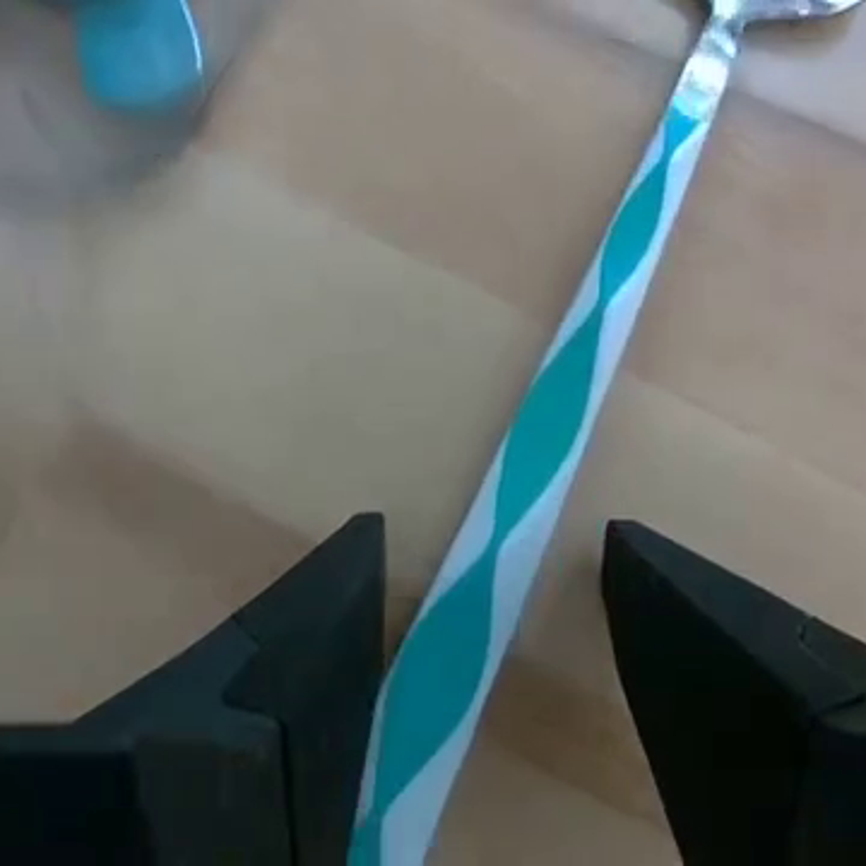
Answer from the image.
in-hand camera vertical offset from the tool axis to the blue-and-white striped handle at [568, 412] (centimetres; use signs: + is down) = -1.9
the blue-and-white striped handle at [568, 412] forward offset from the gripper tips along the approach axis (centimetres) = 0.6
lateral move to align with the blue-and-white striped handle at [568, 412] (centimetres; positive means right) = 0.8
